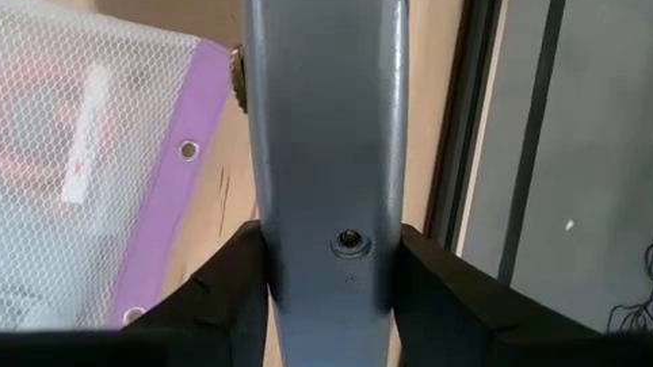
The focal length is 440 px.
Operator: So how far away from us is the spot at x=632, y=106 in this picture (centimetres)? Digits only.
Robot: 183.1
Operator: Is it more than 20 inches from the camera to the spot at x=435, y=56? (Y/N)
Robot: N.
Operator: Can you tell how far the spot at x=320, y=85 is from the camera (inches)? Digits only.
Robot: 2.9
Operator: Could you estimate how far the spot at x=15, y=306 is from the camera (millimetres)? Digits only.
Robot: 233
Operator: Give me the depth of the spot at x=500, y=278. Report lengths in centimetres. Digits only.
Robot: 168.1
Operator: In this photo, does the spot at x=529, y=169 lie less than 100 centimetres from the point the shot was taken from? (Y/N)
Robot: N.
